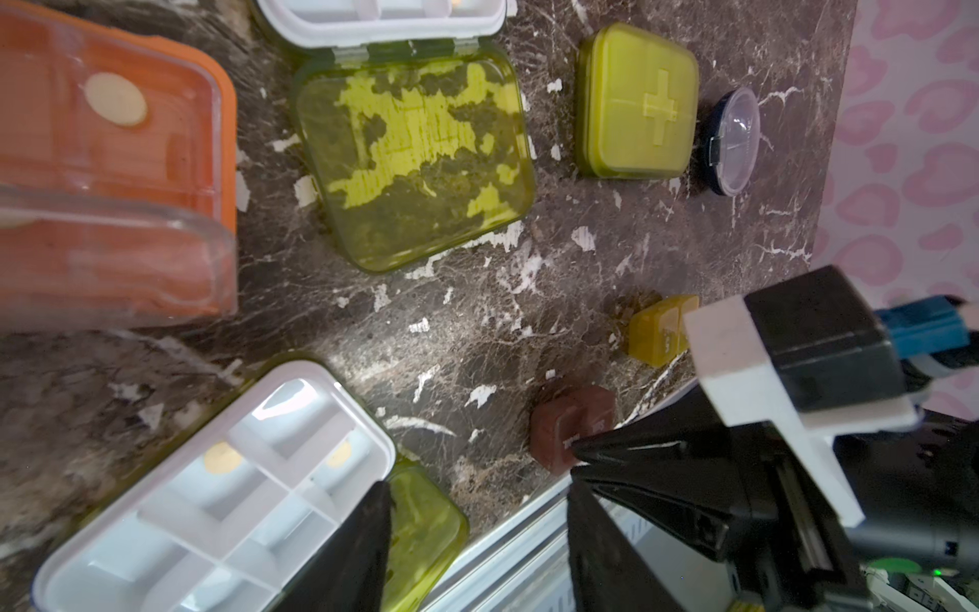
Poking the cross at (x=661, y=107) so it moves toward the image's vertical centre line: left or right side?
Right

Say the cross at (x=661, y=107) is blown rightward. Does it drift toward the middle or the edge of the image?
The edge

Suppose the orange pillbox at (x=105, y=133) gets flicked horizontally so it leaves the picture as soon as possible. Does it go right or left?
Left

Which way should the camera pan to push the orange pillbox at (x=105, y=133) out of the frame as quickly as possible: right or left?
Right

If a robot cleared objects in order of distance from the camera, nearest first, would the orange pillbox at (x=105, y=133) be cleared before the cross at (x=661, y=107)?
Yes

